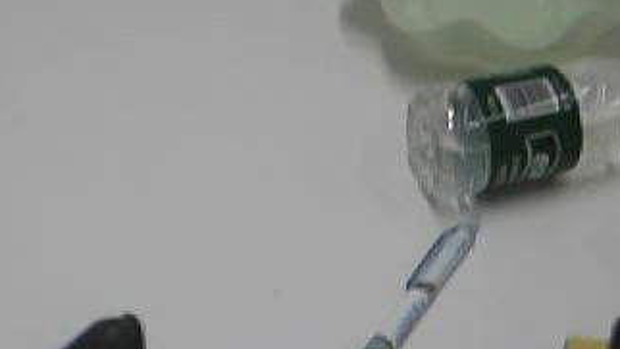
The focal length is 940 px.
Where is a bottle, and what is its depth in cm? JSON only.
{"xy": [588, 116], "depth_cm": 49.6}
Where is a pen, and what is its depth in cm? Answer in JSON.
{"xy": [451, 247], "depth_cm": 48.0}
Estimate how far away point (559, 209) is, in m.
0.508
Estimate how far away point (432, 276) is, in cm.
46.5
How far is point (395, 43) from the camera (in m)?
0.607
